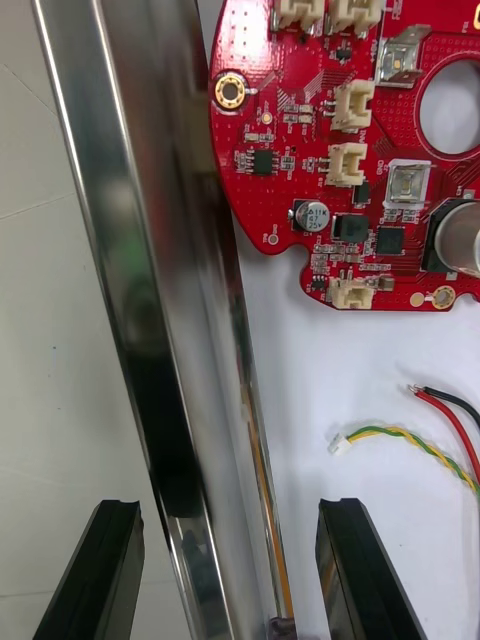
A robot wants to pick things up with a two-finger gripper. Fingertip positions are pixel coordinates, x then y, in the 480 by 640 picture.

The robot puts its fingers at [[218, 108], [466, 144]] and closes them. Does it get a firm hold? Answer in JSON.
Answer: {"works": true}

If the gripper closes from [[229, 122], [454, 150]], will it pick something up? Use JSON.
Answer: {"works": true}

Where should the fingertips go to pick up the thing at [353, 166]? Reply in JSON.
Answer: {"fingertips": [[278, 135], [410, 142]]}

